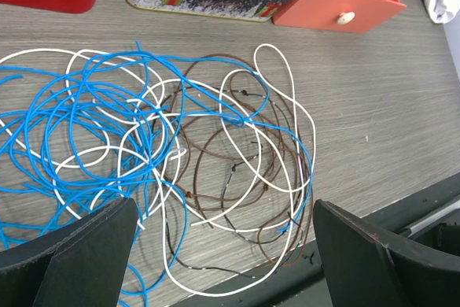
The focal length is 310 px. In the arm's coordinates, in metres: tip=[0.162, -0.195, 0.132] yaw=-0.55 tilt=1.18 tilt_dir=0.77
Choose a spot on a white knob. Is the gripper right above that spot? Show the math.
White knob: at (344, 18)
Spot straight below the gripper: (149, 223)
Gap right in the picture ~ 0.215 m
Gap up in the picture ~ 0.252 m
Picture right, in the arm's axes = (cos(yaw), sin(yaw)) = (cos(-0.55), sin(-0.55)) = (0.853, -0.523)
Picture up, in the arm's axes = (-sin(yaw), cos(yaw)) = (0.523, 0.853)
Move = gap right * picture right + gap up * picture up = 0.215 * (0.853, -0.523) + 0.252 * (0.523, 0.853) = (0.315, 0.103) m
New position = tip + move = (0.162, -0.195) + (0.315, 0.103) = (0.477, -0.092) m
Length of the move = sqrt(0.315**2 + 0.103**2) = 0.331 m
Lined up (within 0.02 m)? 0.331 >= 0.02, so no
